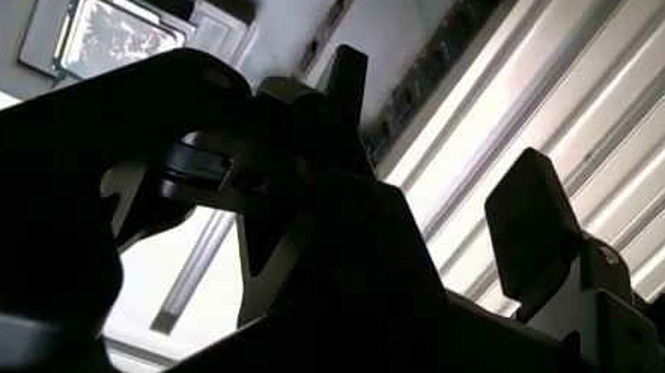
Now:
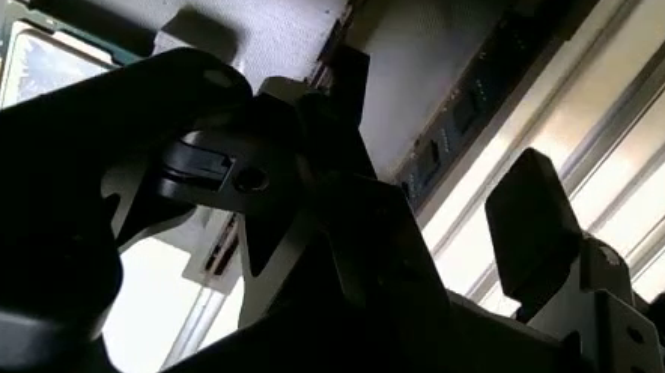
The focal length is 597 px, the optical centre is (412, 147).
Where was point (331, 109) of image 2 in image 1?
on the gripper
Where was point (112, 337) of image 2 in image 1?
[130, 261]
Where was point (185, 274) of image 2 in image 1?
hidden
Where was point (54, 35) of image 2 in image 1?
[114, 0]
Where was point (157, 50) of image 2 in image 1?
[195, 14]
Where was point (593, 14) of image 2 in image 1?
out of view
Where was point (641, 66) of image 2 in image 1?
[564, 36]
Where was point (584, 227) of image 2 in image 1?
hidden
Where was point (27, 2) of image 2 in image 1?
out of view
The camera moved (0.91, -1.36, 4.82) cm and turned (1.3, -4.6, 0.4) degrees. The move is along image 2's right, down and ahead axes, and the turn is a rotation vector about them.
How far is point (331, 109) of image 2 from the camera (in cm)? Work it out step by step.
Same point in image 1: it moves with the camera, so can't triangulate
Estimated depth ≈ 12.1 cm
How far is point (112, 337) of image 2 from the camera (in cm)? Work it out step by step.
Same point in image 1: (130, 261)
Lens distortion: small
With the camera's turn undone = (130, 261) rotated by (-1.3, 4.6, -0.4) degrees = (186, 273)
Shift in x = 186 − 112 = 74 px
Pixels from centre = 186 − 412 = -226 px
Depth = (focal length × move right − pixels from centre × move ahead) / shift = (597 × 0.91 − (-226) × 4.82) / 74 = (543.27 − (-1089.32)) / 74 = 1632.59 / 74 = 22.1 cm
